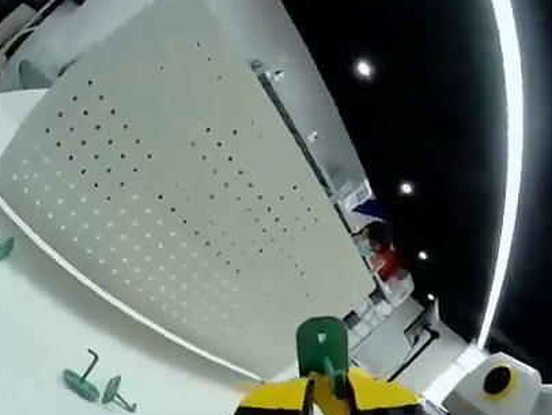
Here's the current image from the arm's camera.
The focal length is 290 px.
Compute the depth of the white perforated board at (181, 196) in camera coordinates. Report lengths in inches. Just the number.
14.8
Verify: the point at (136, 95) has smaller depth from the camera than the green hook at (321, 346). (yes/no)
No
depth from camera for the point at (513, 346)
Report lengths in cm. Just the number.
334.7
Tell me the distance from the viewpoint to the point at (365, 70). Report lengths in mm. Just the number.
2538
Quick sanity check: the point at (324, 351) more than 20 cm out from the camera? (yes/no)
No
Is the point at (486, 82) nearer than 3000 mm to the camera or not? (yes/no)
Yes
